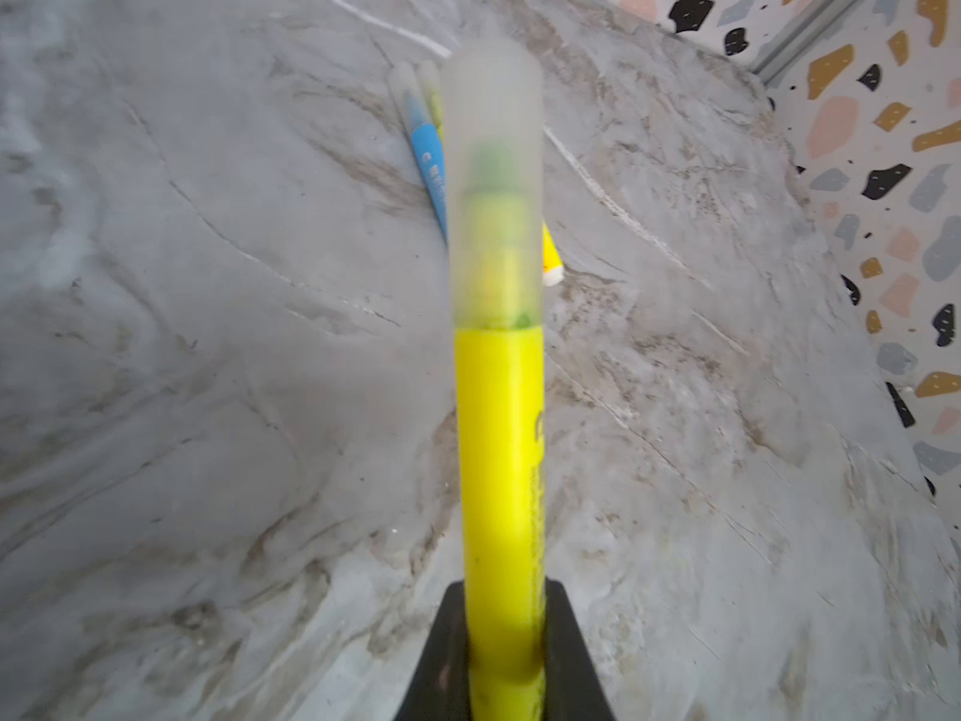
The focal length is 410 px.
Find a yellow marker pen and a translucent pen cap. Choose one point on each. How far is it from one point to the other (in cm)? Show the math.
Yellow marker pen: at (508, 684), depth ≈ 6.5 cm
Translucent pen cap: at (492, 294), depth ≈ 6.1 cm
Difference across the image ≈ 5.8 cm
Depth difference = 6.5 - 6.1 = 0.4 cm
Distance = √(difference across the image² + depth difference²) = √(5.8² + 0.4²) = 5.8 cm
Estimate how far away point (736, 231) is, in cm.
37.4
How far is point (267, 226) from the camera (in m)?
0.174
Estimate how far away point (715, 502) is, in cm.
26.1
